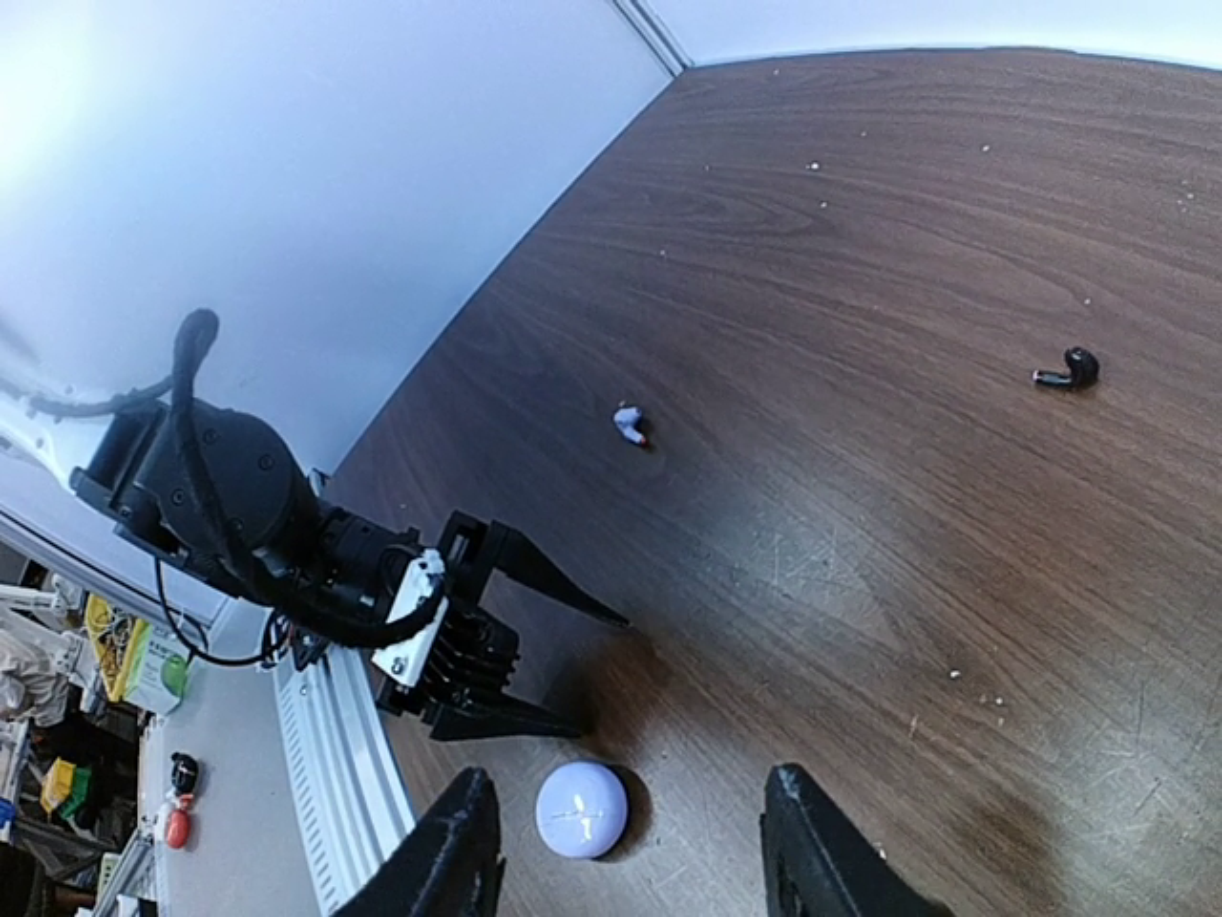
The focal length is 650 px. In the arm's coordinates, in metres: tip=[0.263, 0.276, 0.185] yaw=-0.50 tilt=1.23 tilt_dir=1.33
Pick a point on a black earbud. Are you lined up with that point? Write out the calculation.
Black earbud: pixel (1083, 367)
Where the gripper would land if lowered straight down: (902, 848)
Gap right in the picture ≈ 0.135 m
Gap up in the picture ≈ 0.162 m
Picture right, in the arm's axes = (cos(yaw), sin(yaw)) = (cos(-0.50), sin(-0.50)) = (0.878, -0.479)
Picture up, in the arm's axes = (-sin(yaw), cos(yaw)) = (0.479, 0.878)
Move = gap right × picture right + gap up × picture up = 0.135 × (0.878, -0.479) + 0.162 × (0.479, 0.878) = (0.196, 0.078) m
Goal = tip + move = (0.263, 0.276) + (0.196, 0.078) = (0.459, 0.354) m
Distance to move = √(0.196² + 0.078²) = 0.211 m
Lined up (within 0.02 m)? 0.211 ≥ 0.02, so no
